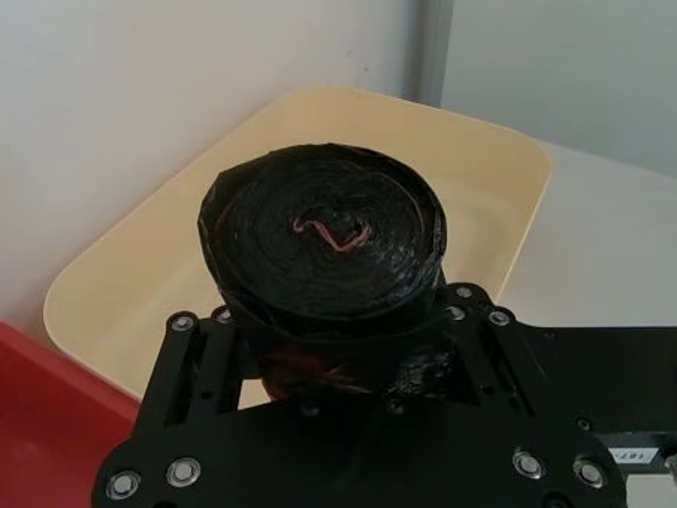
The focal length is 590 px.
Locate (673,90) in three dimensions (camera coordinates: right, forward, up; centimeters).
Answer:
(41.3, 72.4, 20.3)

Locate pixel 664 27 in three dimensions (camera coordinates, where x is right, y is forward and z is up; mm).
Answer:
(387, 692, 270)

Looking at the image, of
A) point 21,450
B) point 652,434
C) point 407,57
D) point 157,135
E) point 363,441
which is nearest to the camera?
point 363,441

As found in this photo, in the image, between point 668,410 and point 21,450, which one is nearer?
point 668,410

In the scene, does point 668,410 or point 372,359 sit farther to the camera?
point 668,410

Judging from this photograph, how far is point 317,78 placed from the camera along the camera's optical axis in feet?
2.299

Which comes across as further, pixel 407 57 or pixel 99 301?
pixel 407 57

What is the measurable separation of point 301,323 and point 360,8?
2.368 ft

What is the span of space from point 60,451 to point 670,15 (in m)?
0.763

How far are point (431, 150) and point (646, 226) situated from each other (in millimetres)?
218

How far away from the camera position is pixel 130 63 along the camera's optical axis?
0.417 m

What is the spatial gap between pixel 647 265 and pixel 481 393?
0.459 metres

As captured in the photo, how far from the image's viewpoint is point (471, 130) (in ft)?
1.828

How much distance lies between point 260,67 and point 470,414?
514mm

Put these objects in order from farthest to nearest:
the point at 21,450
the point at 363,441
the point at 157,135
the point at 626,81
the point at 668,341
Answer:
the point at 626,81, the point at 157,135, the point at 21,450, the point at 668,341, the point at 363,441

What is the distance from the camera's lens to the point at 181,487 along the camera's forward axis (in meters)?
0.106

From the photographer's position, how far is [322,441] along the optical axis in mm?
115

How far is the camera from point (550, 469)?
110mm

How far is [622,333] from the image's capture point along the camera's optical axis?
197mm

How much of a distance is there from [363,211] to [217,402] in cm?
5.5

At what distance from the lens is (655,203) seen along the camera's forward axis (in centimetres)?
59.5

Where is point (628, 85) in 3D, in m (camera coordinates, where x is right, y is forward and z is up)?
(0.370, 0.747, 0.215)

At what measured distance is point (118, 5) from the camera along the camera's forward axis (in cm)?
38.8
